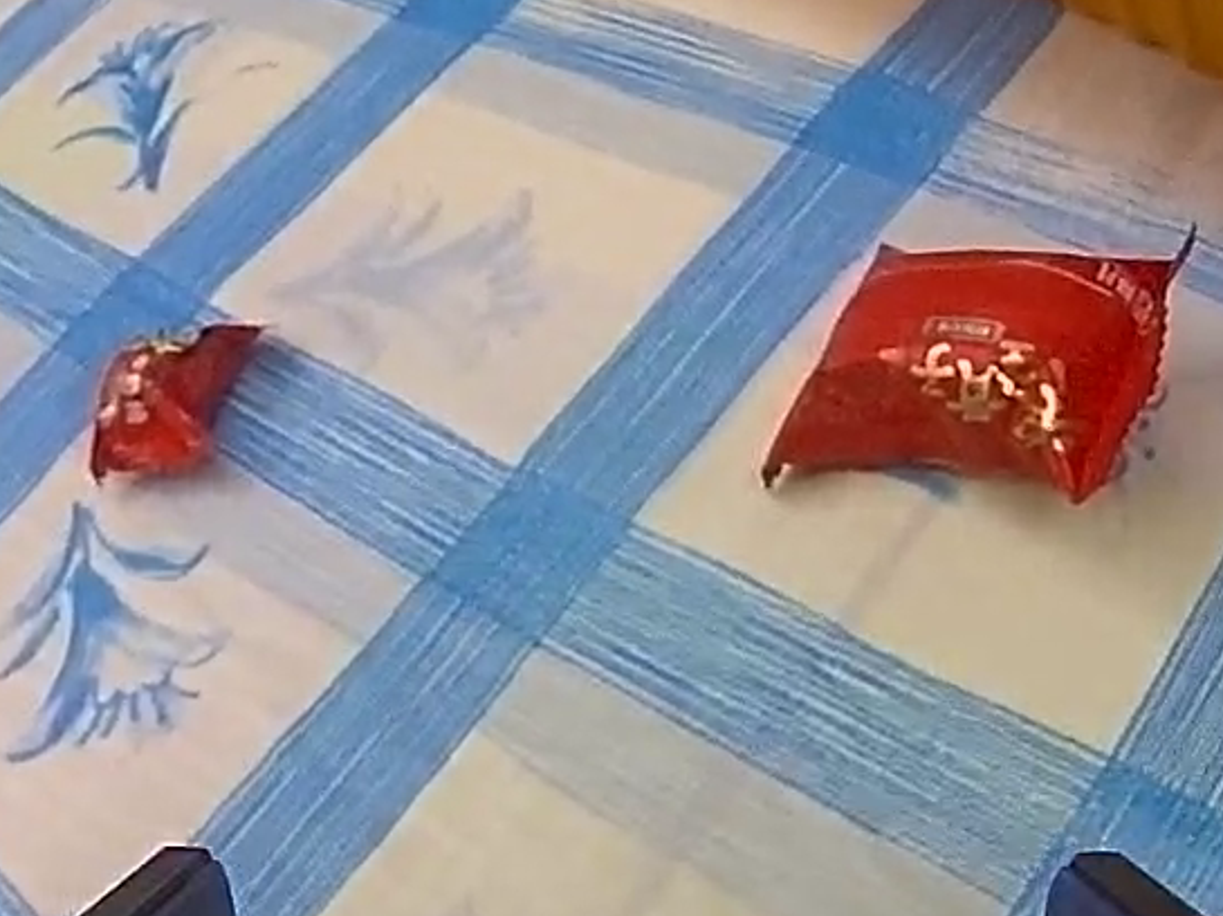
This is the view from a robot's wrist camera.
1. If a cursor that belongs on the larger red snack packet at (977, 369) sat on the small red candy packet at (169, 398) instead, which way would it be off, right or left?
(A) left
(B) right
A
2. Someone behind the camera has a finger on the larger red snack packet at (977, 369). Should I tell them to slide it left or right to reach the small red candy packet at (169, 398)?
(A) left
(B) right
A
